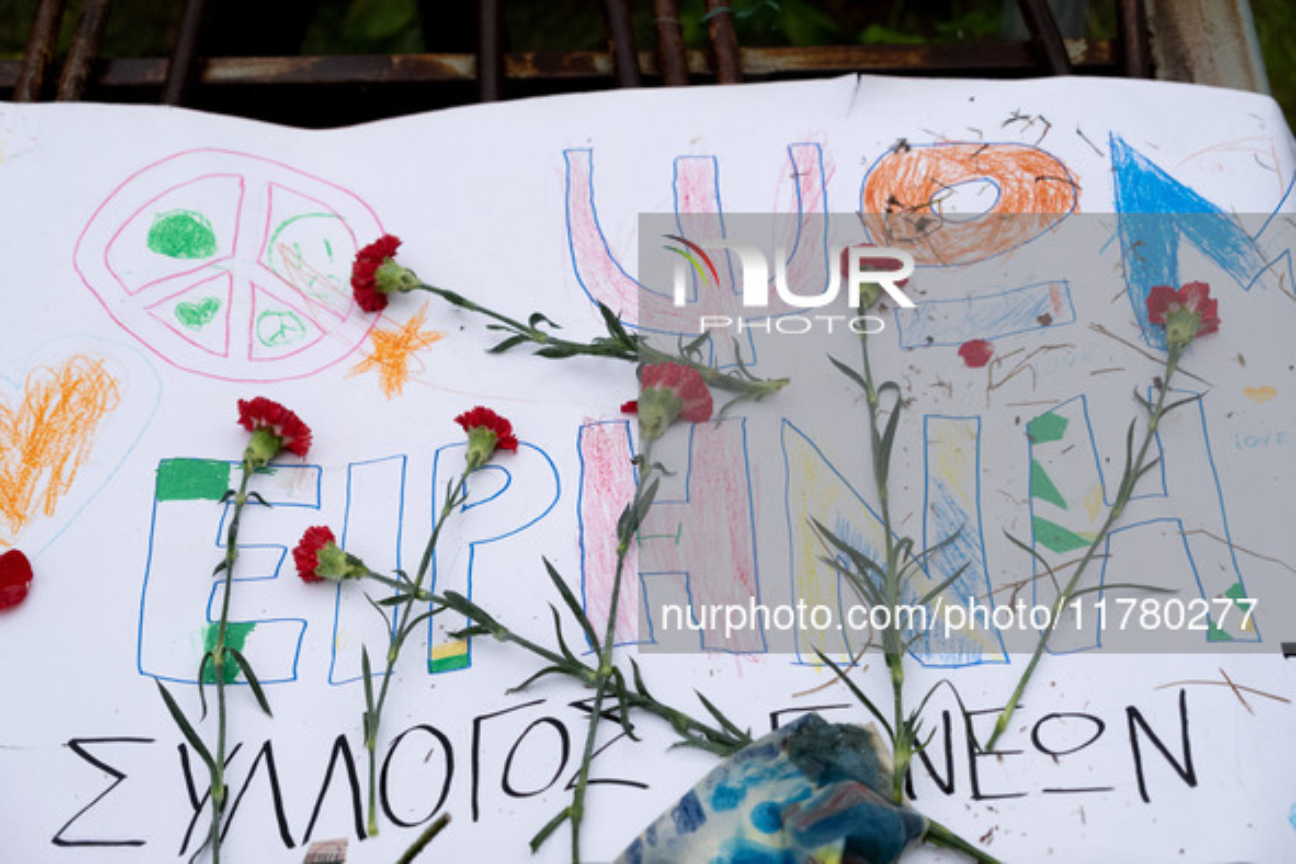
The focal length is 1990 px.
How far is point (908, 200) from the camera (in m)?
1.56
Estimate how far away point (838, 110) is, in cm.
159.6
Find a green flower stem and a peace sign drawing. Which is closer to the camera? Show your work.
Green flower stem: pixel (891, 580), depth ≈ 139.0 cm
Peace sign drawing: pixel (231, 264), depth ≈ 154.1 cm
Depths: 139.0 < 154.1
Closer to the camera: green flower stem
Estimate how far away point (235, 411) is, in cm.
148.0
